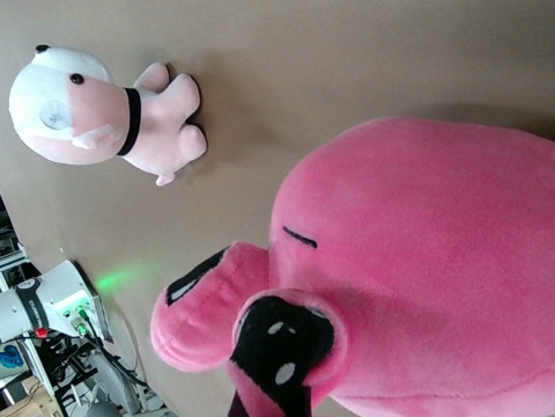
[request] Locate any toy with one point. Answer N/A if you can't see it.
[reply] (452, 291)
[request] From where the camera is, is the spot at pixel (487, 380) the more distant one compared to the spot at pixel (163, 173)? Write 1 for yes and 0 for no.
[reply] 0
